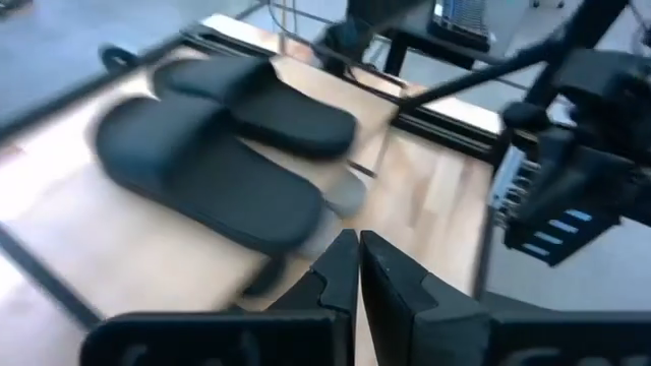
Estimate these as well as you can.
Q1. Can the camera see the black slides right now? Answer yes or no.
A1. Yes.

